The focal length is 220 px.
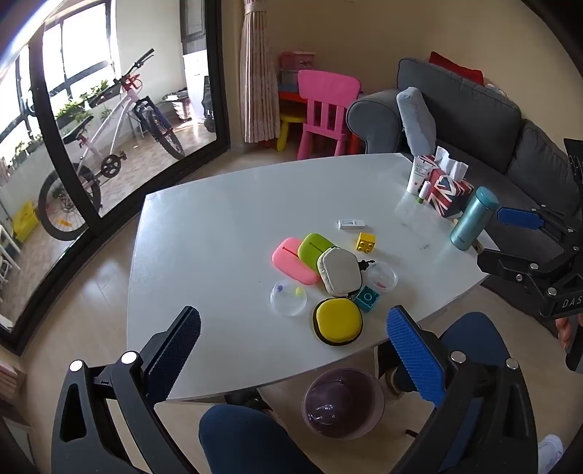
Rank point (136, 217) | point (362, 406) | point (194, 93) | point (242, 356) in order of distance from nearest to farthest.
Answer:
point (242, 356), point (362, 406), point (136, 217), point (194, 93)

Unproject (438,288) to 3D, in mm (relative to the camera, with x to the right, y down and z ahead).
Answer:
(291, 83, 380)

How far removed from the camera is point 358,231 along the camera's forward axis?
46.8 centimetres

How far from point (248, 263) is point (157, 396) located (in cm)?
35.5

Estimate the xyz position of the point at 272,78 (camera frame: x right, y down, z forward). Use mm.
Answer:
(-139, -1048, 1094)

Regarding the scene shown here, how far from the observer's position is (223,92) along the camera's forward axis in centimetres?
121.2

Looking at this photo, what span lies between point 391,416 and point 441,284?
539mm

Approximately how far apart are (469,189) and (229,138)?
158.4cm

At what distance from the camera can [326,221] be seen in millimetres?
484

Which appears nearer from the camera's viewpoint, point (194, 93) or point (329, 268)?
point (329, 268)

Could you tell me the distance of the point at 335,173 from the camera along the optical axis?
611 mm

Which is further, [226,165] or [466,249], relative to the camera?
[226,165]

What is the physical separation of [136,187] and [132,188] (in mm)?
44

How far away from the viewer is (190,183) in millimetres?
571

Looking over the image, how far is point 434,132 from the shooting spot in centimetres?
78.4

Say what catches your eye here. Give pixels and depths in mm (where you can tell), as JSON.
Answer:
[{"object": "green case", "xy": [316, 248], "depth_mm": 383}, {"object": "white tube", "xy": [418, 174], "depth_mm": 521}, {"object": "yellow brick", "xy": [365, 243], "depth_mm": 416}, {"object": "white table", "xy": [226, 226], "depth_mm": 467}, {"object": "grey sofa", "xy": [474, 109]}, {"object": "purple bin", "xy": [343, 401], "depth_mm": 588}]

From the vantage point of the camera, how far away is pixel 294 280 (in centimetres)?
39.0

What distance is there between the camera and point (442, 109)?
834 mm
